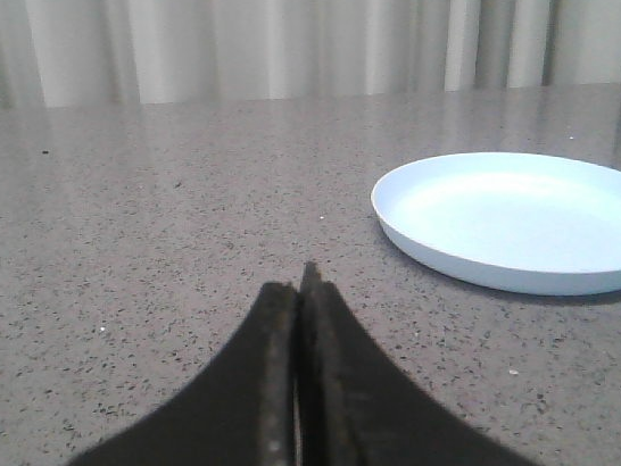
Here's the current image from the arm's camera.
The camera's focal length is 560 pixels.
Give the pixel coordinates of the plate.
(522, 221)
